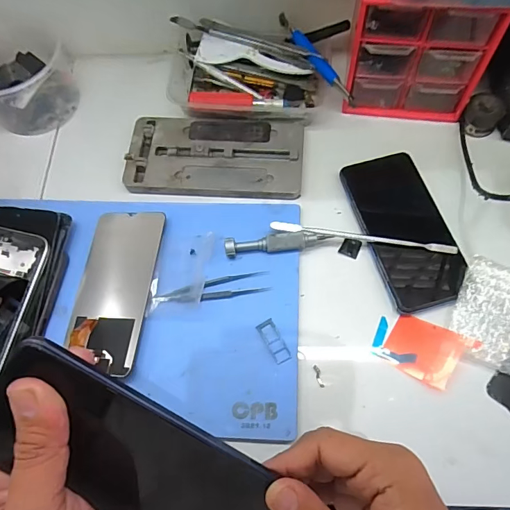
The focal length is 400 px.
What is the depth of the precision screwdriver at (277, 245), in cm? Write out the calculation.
Opposite edges: (224, 248), (331, 236)
True size across the line of sight ≈ 10.0 cm
Size in the image = √((331 - 224)² + (248 - 236)²) = 108 px
Distance from the camera = focal length × true size / size in the image = 400 × 10.0 / 108 = 37.0 cm
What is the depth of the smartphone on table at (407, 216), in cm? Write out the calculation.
Opposite edges: (375, 158), (439, 306)
True size across the line of sight ≈ 15.3 cm
Size in the image = √((439 - 375)² + (306 - 158)²) = 161 px
Distance from the camera = focal length × true size / size in the image = 400 × 15.3 / 161 = 38.0 cm
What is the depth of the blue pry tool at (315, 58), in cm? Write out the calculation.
Opposite edges: (279, 14), (352, 101)
True size across the line of sight ≈ 11.6 cm
Size in the image = √((352 - 279)² + (101 - 14)²) = 114 px
Distance from the camera = focal length × true size / size in the image = 400 × 11.6 / 114 = 40.7 cm
